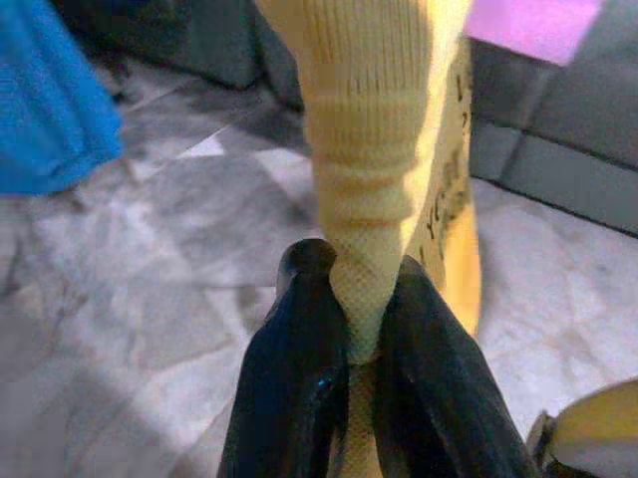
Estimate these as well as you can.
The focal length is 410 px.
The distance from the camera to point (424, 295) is 3 inches.
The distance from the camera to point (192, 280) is 35 inches.
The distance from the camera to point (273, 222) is 39 inches.
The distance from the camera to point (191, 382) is 30 inches.
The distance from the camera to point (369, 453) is 3 inches.
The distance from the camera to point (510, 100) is 33 inches.
